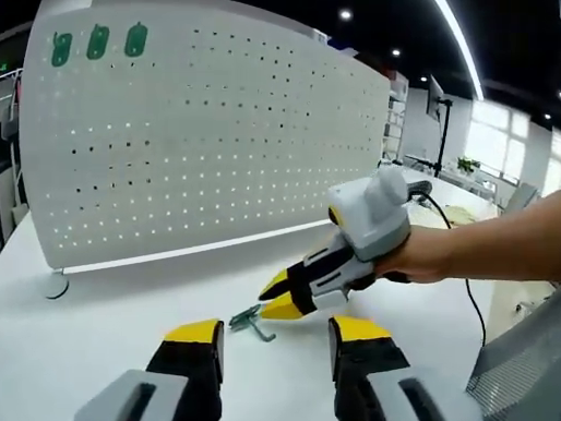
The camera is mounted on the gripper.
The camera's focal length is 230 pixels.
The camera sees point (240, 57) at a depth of 26.9 centimeters.
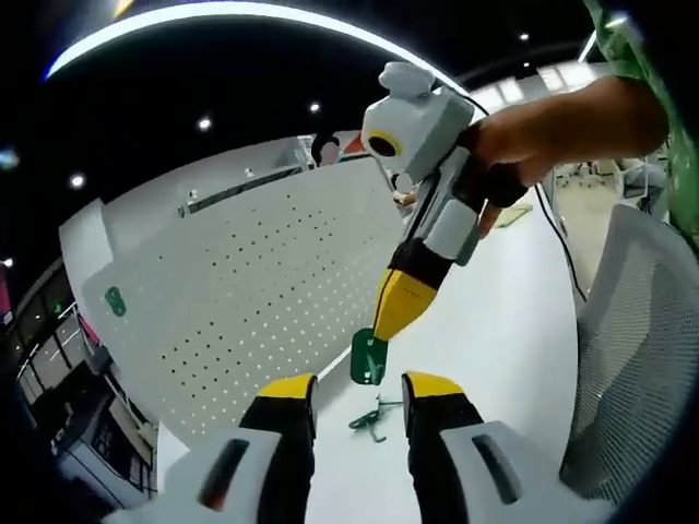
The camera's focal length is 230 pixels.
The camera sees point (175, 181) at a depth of 204.6 centimeters.
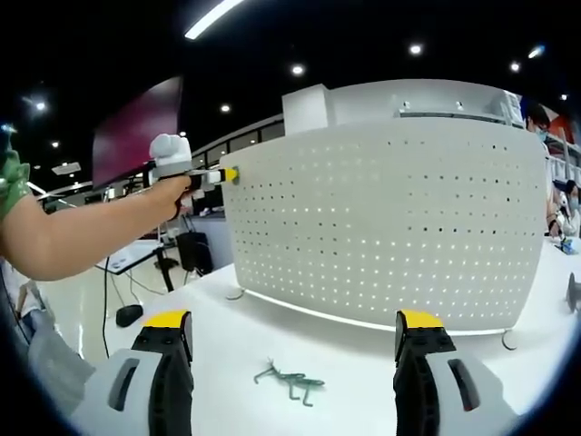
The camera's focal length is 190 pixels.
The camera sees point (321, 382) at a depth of 20.4 centimeters.
